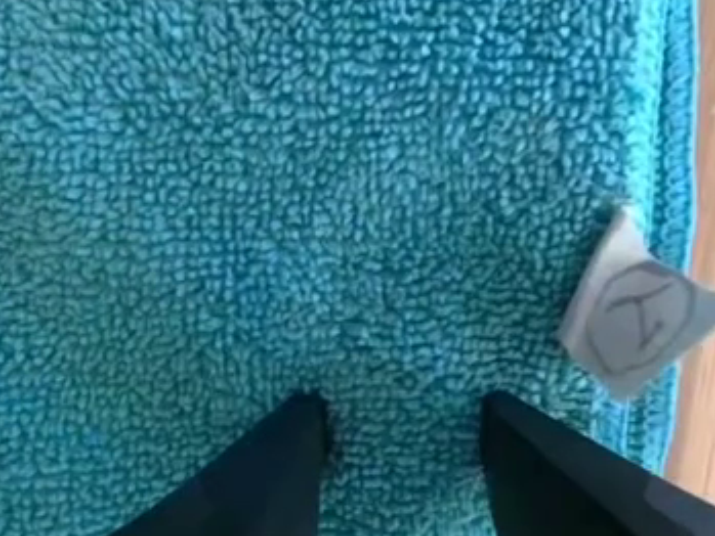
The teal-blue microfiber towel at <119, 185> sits 5.8 centimetres from the gripper's fingertips.
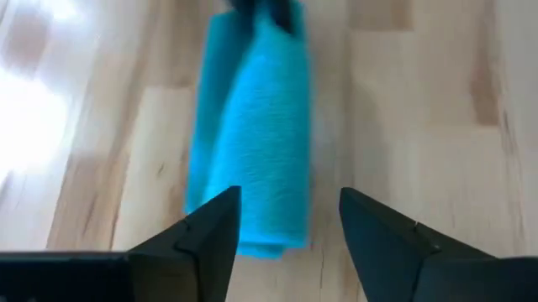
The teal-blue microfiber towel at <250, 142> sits 3.8 centimetres from the gripper's fingertips.
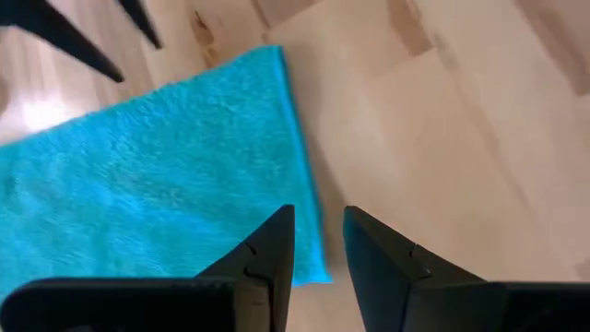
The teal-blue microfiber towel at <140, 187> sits 15.8 centimetres from the gripper's fingertips.
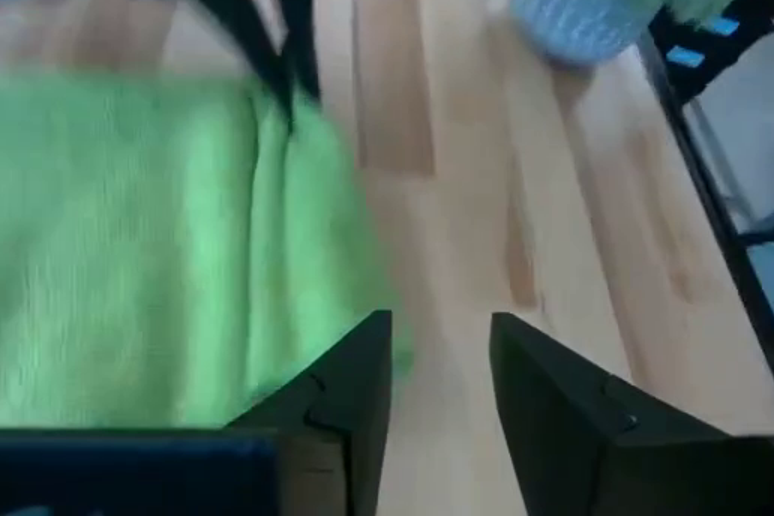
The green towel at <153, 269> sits 9.8 centimetres from the gripper's fingertips.
